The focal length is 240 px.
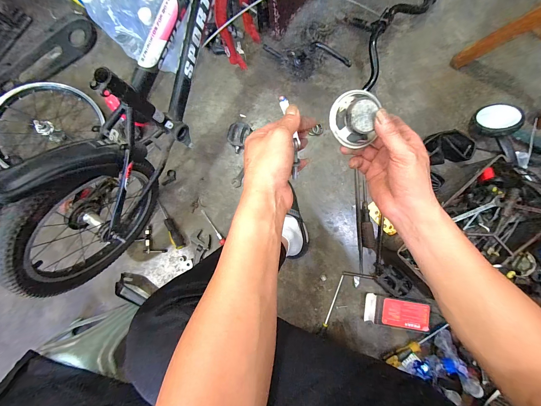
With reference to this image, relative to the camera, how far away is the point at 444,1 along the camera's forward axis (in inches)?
27.46

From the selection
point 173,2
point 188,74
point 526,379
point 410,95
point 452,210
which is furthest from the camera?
point 410,95

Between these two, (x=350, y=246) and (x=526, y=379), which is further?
(x=350, y=246)

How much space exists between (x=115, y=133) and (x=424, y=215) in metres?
0.561

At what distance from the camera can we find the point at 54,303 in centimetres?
76.6

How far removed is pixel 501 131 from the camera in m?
0.622

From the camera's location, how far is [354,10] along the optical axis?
2.414 ft

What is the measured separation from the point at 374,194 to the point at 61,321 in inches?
39.20

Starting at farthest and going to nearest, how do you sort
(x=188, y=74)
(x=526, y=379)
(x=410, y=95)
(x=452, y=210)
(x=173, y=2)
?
(x=410, y=95), (x=452, y=210), (x=188, y=74), (x=173, y=2), (x=526, y=379)

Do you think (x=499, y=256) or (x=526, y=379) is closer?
(x=526, y=379)

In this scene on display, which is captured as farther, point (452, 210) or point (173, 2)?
point (452, 210)

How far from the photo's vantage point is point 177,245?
744mm

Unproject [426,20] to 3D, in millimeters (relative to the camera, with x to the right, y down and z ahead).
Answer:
(458, -534, 700)

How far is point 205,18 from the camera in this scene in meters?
0.503

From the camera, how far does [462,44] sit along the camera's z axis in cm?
70.7

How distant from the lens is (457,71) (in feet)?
2.327

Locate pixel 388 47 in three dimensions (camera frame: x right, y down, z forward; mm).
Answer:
(357, -469, 721)

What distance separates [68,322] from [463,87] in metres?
1.427

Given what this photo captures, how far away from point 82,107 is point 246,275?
0.943 m

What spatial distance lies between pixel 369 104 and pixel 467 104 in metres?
0.647

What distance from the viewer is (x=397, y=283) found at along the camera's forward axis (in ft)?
2.214

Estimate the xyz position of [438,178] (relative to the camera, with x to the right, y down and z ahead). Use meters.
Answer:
(0.450, -0.065, 0.640)

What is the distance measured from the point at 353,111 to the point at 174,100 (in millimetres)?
473
